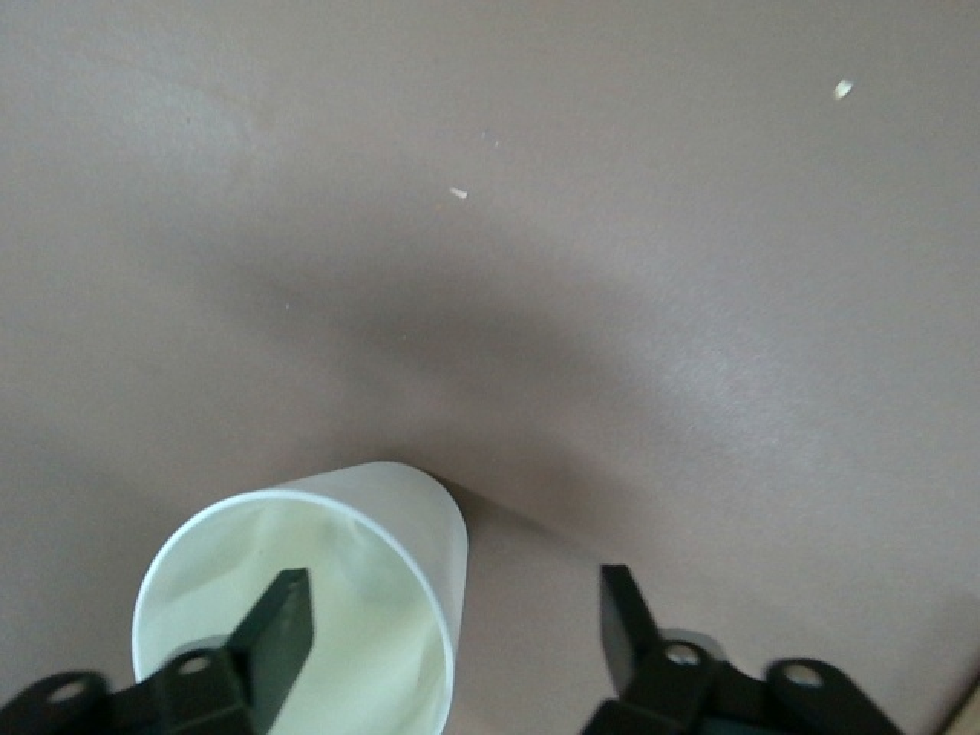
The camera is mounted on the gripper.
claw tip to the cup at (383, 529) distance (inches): 2
